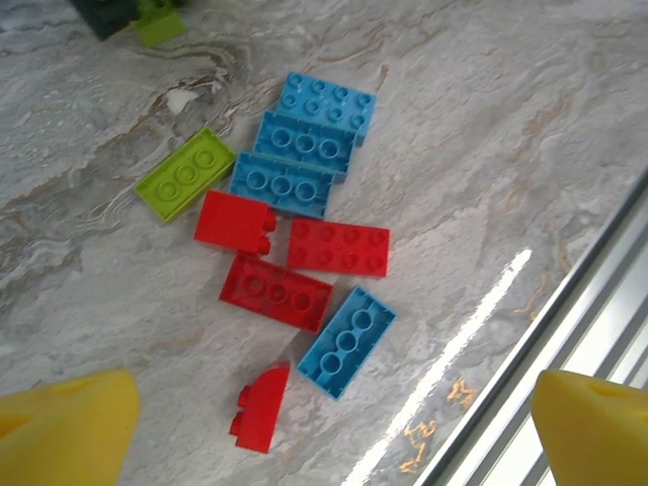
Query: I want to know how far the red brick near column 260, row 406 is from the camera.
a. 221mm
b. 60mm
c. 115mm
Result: a. 221mm
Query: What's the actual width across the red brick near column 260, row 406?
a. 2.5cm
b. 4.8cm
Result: a. 2.5cm
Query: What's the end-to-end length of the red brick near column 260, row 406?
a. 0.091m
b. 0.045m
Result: b. 0.045m
